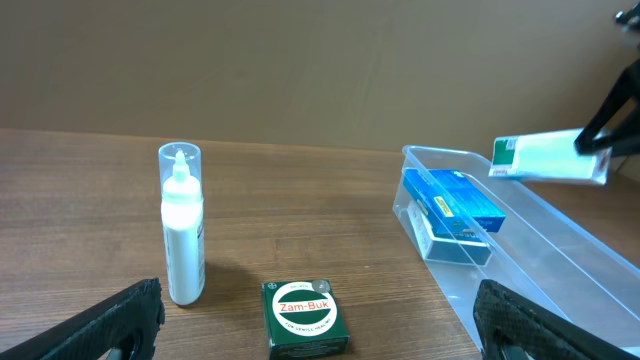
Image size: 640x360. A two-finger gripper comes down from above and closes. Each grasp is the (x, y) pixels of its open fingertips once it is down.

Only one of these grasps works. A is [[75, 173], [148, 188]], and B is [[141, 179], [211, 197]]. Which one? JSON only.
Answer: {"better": "B", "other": "finger_hits_object"}

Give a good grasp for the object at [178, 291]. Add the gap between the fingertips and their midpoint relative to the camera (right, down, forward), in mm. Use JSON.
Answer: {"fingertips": [[143, 189], [216, 186]], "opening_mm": 51, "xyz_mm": [-108, 6, 249]}

